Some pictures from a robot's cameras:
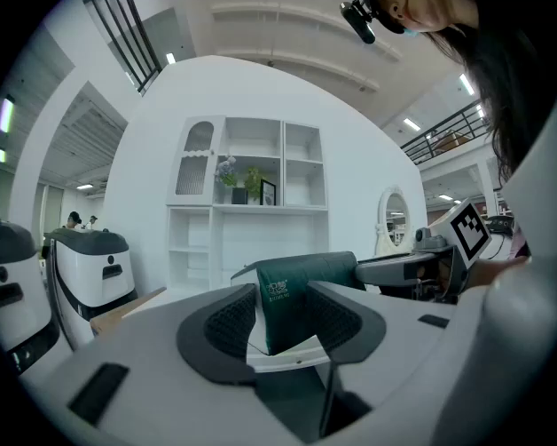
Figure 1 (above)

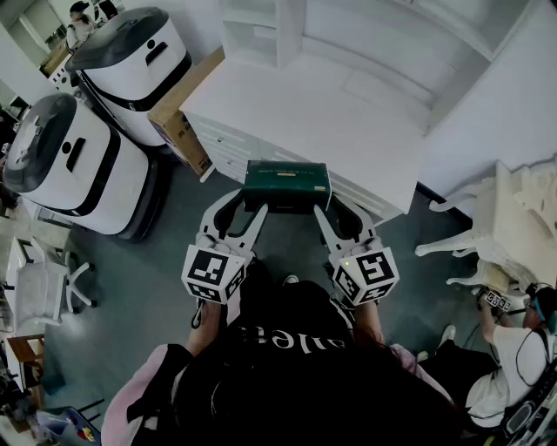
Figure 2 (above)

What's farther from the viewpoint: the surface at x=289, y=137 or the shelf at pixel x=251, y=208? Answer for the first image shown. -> The surface at x=289, y=137.
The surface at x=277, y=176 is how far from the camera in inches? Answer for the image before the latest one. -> 34.2 in.
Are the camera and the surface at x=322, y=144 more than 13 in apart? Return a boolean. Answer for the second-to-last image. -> True
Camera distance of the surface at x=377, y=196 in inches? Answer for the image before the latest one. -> 45.1 in.
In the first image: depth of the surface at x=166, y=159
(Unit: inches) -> 35.6 in.
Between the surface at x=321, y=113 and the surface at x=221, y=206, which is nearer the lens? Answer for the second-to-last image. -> The surface at x=221, y=206.
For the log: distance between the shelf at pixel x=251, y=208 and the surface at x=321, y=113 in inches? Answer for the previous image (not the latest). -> 49.5 in.
